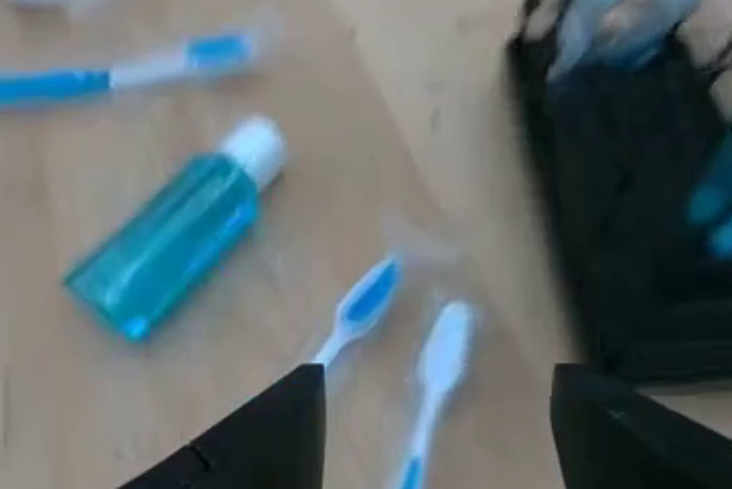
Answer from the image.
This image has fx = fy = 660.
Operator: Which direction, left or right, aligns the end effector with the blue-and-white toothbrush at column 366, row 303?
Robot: The answer is left.
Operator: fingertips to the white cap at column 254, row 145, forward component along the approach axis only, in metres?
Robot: 0.14 metres forward.
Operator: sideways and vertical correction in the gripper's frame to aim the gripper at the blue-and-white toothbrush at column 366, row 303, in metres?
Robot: Move the gripper 0.01 metres left and 0.03 metres down.
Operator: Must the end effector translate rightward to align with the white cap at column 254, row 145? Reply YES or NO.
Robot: NO
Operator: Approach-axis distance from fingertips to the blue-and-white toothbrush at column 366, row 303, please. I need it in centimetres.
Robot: 10 centimetres in the pointing direction.
